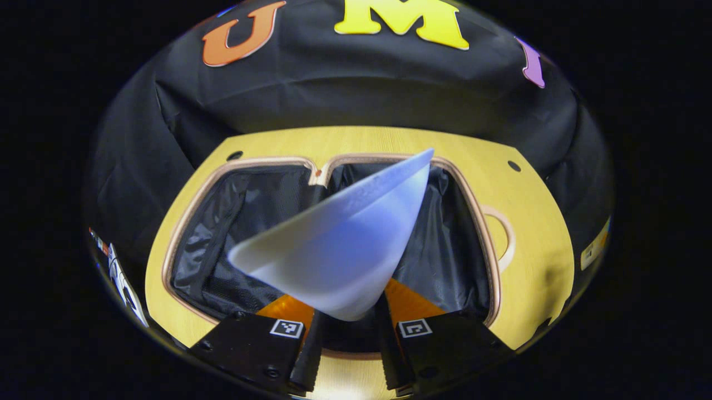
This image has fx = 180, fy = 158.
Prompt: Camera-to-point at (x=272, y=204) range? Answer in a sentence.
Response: The point at (x=272, y=204) sits about 24.1 cm away.

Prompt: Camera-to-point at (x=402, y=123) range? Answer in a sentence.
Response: The point at (x=402, y=123) sits about 44.9 cm away.

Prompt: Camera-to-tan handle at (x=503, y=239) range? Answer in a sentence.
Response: The tan handle at (x=503, y=239) sits about 24.9 cm away.

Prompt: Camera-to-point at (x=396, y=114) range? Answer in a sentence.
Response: The point at (x=396, y=114) sits about 42.1 cm away.

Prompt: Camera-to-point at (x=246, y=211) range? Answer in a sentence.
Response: The point at (x=246, y=211) sits about 23.4 cm away.

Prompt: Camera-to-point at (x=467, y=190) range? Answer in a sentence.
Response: The point at (x=467, y=190) sits about 22.0 cm away.

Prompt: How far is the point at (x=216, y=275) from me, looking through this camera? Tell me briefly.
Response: Maybe 16.0 cm.

